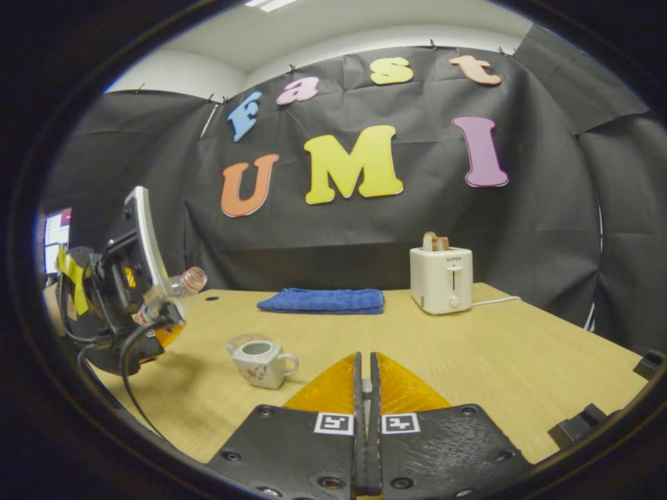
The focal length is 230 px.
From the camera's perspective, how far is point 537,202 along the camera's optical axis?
1.576 feet

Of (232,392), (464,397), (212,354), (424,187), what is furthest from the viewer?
(424,187)

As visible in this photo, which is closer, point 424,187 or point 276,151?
point 424,187

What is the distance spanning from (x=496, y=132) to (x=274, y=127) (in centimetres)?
97.4

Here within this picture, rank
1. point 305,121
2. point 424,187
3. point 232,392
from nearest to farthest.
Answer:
1. point 232,392
2. point 424,187
3. point 305,121

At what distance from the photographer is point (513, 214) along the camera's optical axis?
538 mm

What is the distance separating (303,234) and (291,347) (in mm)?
524

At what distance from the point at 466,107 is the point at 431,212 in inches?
20.07

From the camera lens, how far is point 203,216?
0.984 m

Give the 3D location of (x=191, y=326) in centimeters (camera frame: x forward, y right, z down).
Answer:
(47.3, -38.9, 21.9)

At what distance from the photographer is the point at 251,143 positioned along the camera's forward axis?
3.201 ft

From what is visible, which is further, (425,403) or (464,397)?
(464,397)

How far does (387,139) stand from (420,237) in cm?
42.7

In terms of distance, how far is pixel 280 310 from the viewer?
1.936 ft

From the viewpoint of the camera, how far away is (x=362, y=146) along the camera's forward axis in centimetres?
74.5

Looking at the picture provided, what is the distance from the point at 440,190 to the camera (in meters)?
0.629

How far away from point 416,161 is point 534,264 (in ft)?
1.880

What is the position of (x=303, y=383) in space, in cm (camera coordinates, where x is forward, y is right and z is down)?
(25.4, -4.9, 20.6)

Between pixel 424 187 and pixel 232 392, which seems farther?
pixel 424 187

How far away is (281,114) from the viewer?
3.013 feet

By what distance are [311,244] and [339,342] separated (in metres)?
0.482

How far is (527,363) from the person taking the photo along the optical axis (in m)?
0.183

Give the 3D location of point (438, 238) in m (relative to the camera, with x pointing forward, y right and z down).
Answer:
(0.535, 0.273, -0.036)
